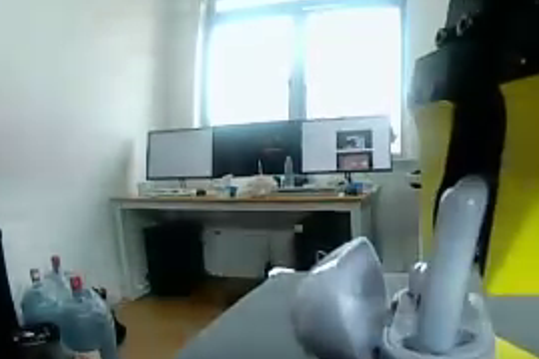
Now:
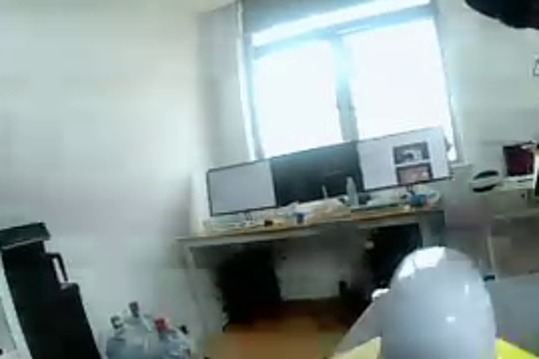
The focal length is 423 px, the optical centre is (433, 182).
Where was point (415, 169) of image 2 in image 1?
[356, 157]
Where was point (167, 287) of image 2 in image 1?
[91, 246]
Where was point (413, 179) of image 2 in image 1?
[352, 167]
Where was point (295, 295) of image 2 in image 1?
[219, 272]
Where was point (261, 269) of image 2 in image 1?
[190, 241]
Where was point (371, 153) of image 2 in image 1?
[314, 134]
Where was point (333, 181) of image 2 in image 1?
[271, 158]
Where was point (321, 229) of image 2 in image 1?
[253, 206]
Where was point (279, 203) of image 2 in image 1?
[215, 174]
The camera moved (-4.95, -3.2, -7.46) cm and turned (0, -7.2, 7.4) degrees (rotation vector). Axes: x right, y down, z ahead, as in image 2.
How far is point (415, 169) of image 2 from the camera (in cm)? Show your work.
Same point in image 1: (356, 157)
Lens distortion: small
Without the rotation = (356, 157) rotated by (0, 7.2, -7.4) degrees = (407, 164)
Shift in x = 407 - 415 = -8 px, too small to triangulate
Estimated depth ≈ 260.9 cm
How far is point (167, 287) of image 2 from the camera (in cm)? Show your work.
Same point in image 1: (91, 246)
Lens distortion: too large to triangulate
Estimated depth ≈ 228.8 cm
